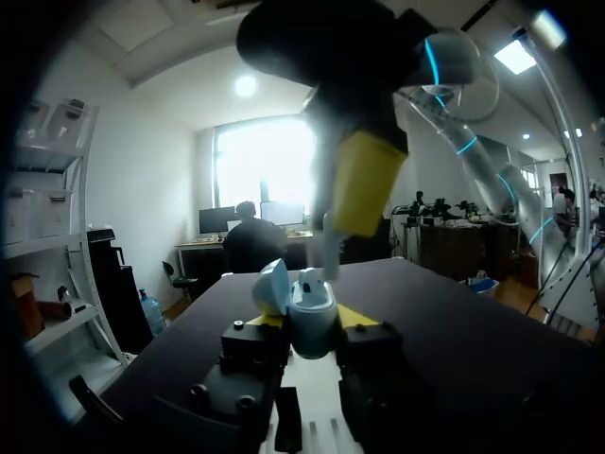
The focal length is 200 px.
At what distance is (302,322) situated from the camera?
0.298 ft

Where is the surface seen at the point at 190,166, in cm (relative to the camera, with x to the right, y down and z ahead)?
(-179.8, -95.9, 245.6)

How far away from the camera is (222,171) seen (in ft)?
8.88

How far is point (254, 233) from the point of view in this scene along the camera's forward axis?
5.589 ft

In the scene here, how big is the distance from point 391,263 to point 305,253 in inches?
64.56

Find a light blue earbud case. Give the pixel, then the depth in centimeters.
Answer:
(309,316), 9.0 centimeters

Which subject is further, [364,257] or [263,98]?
[263,98]

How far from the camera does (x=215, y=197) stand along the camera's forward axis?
273.2 cm

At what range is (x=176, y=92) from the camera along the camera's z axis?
1475mm

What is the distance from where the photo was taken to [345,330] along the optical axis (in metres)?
0.08

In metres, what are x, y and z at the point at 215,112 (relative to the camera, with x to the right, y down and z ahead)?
(-1.339, -1.659, 2.167)

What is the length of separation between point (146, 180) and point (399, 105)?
3.46 meters

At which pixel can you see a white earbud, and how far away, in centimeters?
[308, 278], 10.5 centimeters

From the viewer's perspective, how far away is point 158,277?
1722mm

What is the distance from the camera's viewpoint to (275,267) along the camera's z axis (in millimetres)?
102

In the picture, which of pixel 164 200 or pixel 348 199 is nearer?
pixel 348 199

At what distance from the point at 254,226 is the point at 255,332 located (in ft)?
5.65

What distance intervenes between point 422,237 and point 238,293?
200.9cm

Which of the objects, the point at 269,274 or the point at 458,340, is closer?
the point at 269,274
